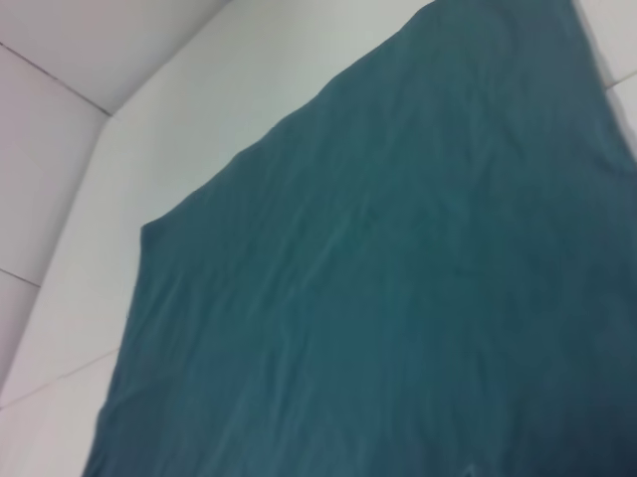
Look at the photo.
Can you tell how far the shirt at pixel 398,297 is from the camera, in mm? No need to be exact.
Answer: ~380 mm
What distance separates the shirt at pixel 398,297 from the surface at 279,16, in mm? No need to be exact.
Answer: ~533 mm
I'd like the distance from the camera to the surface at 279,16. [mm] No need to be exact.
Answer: ~787 mm
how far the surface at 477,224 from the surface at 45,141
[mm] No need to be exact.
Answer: ~925 mm
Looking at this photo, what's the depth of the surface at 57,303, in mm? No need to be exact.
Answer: ~869 mm
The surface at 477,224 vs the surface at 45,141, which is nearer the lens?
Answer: the surface at 477,224
